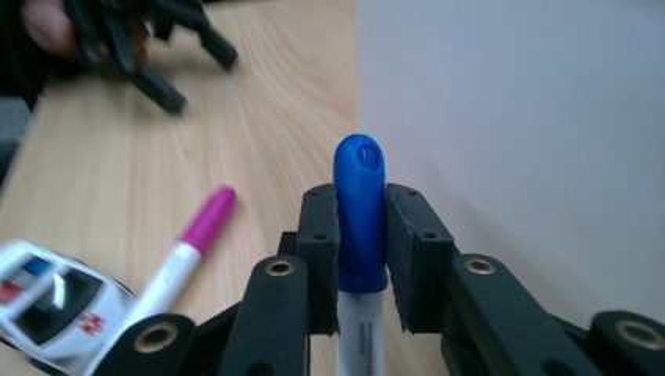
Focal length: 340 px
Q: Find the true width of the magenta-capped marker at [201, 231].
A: 16 mm
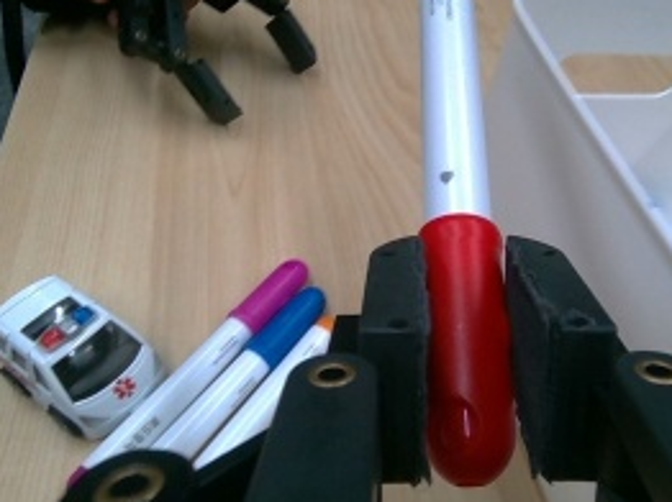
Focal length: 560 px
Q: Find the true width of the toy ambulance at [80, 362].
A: 42 mm
